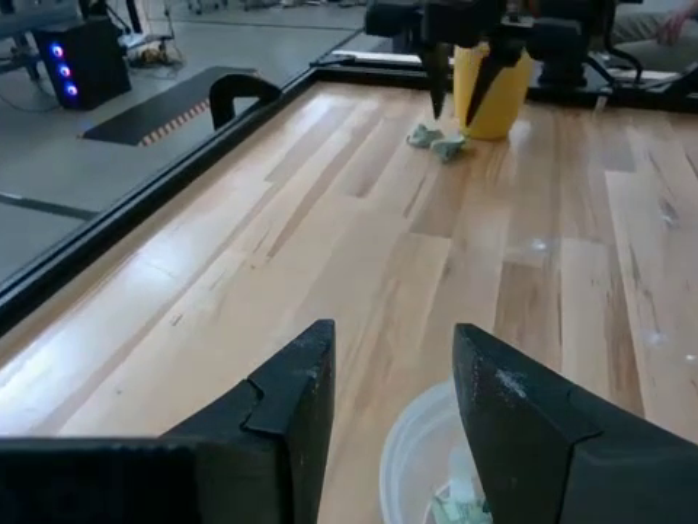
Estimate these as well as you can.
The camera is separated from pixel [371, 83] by 774 millimetres.
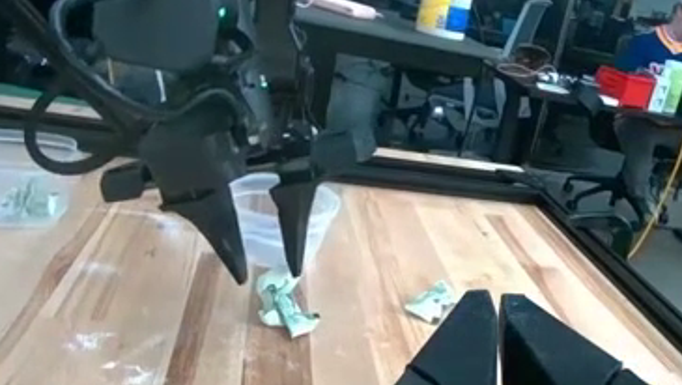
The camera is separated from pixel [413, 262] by 559 millimetres.
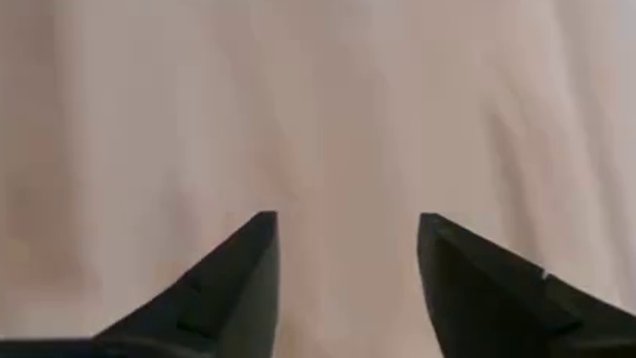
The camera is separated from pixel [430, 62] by 214 millimetres.
